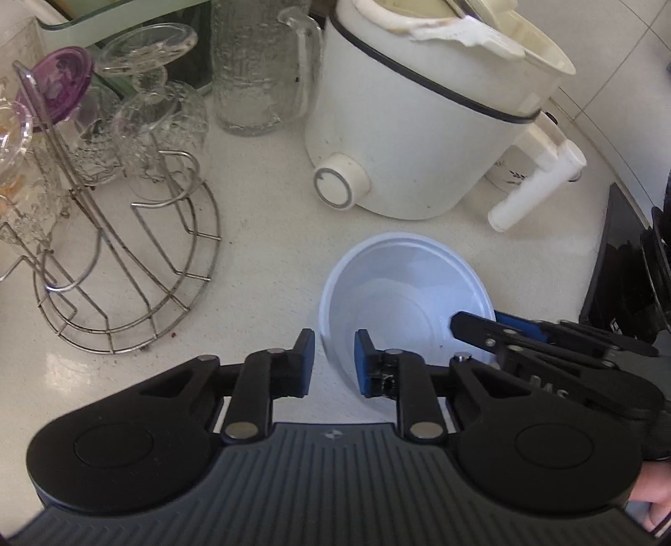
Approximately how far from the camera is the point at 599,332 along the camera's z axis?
0.15 m

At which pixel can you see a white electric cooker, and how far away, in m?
(420, 139), 0.172 m

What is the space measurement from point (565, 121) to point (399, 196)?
59.8 centimetres

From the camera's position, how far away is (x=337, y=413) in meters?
0.19

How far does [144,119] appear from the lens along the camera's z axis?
5.80 inches

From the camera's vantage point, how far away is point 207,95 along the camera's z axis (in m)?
0.26

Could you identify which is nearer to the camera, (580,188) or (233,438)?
(233,438)

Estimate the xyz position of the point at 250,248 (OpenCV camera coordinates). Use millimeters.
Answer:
(-60, -11, 219)

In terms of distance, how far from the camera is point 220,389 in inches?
3.54

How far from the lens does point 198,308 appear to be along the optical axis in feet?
0.63

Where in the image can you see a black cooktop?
(621,269)

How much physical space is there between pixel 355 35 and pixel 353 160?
0.287ft

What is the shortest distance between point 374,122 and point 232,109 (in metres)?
0.14

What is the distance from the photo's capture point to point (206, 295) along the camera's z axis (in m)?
0.20

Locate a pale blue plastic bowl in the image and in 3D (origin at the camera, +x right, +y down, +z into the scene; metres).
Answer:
(403, 294), at (0.049, 0.022, 0.223)

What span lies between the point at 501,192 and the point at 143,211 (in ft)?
1.15

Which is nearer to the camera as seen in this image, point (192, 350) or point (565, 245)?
point (192, 350)

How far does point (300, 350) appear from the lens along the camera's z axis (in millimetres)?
115

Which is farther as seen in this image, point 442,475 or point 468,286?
point 468,286

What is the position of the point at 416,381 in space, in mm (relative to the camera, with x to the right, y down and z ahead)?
(23, 33, 82)

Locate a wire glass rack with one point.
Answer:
[126,252]
